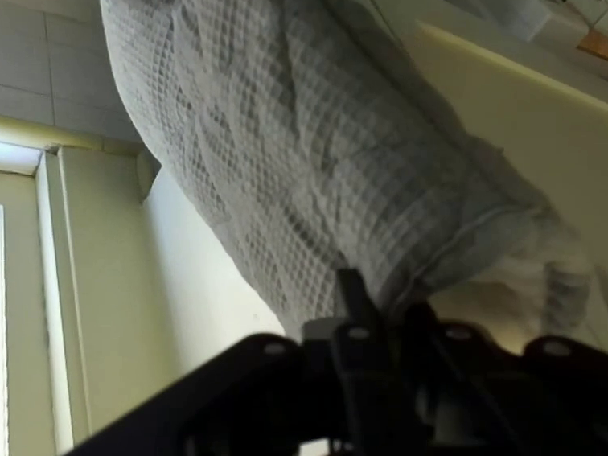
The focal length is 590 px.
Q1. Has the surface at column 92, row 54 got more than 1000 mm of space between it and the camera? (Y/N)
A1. N

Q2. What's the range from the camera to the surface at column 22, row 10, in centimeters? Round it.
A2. About 72 cm

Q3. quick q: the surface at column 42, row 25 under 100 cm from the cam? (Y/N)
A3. Y

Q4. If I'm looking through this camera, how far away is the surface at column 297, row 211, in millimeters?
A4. About 170 mm

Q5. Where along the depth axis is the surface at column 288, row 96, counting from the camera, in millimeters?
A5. About 169 mm

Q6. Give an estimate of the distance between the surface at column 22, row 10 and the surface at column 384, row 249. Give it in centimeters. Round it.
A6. About 73 cm

